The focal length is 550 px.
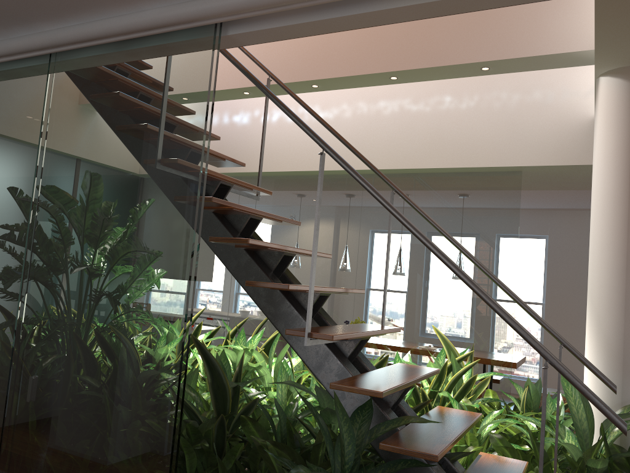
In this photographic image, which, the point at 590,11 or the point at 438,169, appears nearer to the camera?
the point at 590,11

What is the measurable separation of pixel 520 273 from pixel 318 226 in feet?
22.8

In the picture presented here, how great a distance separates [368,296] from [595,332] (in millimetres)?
1827

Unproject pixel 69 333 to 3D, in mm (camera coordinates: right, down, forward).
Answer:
(-985, 389, 2192)

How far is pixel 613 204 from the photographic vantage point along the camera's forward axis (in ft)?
8.89

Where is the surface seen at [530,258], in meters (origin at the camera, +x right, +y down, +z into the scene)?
(3.23, 0.33, 8.17)

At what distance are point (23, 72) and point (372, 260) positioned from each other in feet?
8.80

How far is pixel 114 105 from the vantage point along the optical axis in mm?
2224

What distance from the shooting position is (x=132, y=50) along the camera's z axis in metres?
2.21

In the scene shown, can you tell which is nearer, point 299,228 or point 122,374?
point 122,374

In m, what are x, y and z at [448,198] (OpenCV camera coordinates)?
(1.00, -0.29, 4.06)

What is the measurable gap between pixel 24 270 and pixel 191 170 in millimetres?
965

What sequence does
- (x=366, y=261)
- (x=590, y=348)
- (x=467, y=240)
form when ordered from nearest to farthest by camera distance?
(x=590, y=348), (x=467, y=240), (x=366, y=261)

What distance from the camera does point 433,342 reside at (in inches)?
157

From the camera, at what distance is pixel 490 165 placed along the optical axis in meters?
3.80

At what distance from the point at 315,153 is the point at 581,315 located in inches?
207

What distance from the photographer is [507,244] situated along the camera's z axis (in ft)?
12.6

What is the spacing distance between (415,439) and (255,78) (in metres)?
1.50

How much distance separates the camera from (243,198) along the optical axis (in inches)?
193

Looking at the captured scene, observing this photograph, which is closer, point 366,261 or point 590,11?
point 590,11

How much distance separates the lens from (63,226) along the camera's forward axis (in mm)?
2282

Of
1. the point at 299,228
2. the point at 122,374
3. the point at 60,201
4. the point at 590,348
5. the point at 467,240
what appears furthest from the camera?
the point at 299,228

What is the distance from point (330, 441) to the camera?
1910mm
